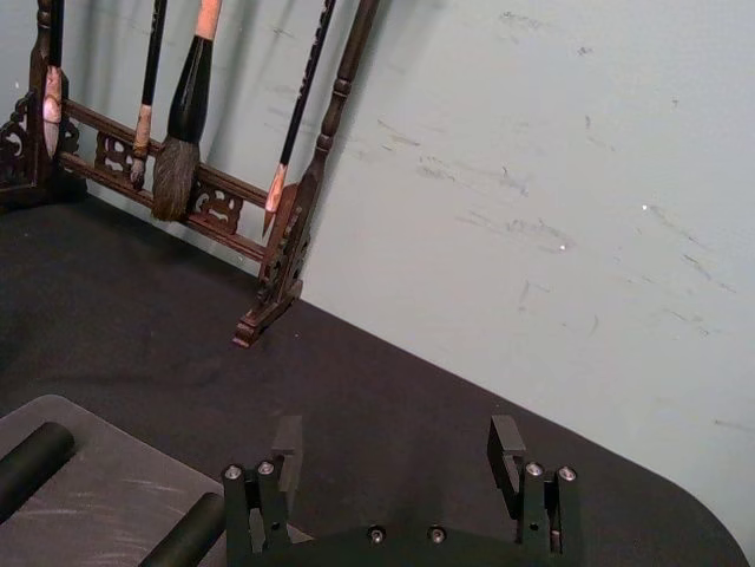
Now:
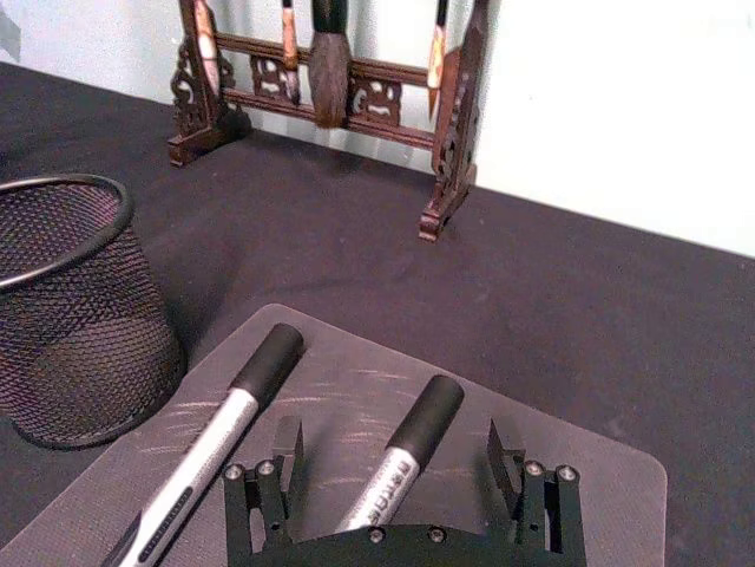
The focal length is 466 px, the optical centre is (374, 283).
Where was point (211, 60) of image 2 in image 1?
[53, 124]
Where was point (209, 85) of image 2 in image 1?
[44, 145]
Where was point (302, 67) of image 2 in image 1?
[151, 158]
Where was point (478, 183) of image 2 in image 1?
[302, 297]
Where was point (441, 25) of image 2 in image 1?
[284, 163]
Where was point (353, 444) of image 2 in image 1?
[100, 566]
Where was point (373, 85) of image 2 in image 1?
[217, 193]
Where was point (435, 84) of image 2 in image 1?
[272, 209]
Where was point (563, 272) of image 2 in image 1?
[356, 395]
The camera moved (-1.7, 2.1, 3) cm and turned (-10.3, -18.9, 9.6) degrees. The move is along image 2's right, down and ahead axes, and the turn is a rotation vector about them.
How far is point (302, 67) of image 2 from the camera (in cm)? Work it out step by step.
In image 1: (151, 158)
Lens distortion: small
With the camera's turn undone = (151, 158) rotated by (10.3, 18.9, -9.6) degrees = (289, 106)
Shift in y = 106 − 67 = 39 px
Pixels from centre = 106 − 283 = -177 px
Depth = (focal length × move down − pixels from centre × move ahead) / shift = (466 × 2.1 − (-177) × 3) / 39 = (978.6 − (-531)) / 39 = 1509.6 / 39 = 38.7 cm
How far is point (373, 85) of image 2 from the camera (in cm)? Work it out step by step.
In image 1: (217, 193)
Lens distortion: small
With the camera's turn undone = (217, 193) rotated by (10.3, 18.9, -9.6) degrees = (353, 125)
Shift in y = 125 − 85 = 40 px
Pixels from centre = 125 − 283 = -158 px
Depth = (focal length × move down − pixels from centre × move ahead) / shift = (466 × 2.1 − (-158) × 3) / 40 = (978.6 − (-474)) / 40 = 1452.6 / 40 = 36.3 cm
